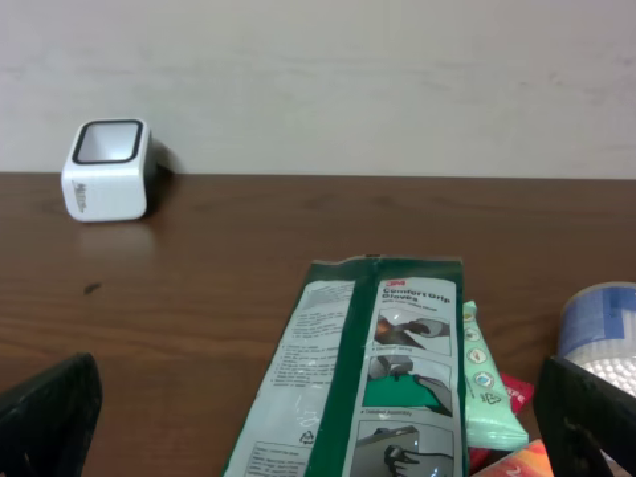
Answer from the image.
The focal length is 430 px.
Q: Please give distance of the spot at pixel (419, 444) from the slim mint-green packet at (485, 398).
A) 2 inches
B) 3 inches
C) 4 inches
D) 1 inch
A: B)
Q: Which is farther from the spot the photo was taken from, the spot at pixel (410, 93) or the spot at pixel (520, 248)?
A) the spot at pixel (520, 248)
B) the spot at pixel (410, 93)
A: B)
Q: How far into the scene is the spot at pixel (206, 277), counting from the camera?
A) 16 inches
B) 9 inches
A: A)
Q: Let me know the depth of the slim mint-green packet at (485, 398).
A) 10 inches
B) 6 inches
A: A)
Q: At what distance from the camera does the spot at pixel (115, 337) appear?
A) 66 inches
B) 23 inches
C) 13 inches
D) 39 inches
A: C)
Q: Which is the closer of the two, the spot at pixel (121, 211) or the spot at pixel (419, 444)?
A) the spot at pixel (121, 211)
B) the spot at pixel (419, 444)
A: B)
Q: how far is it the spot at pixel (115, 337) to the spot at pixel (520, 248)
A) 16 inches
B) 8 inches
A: A)
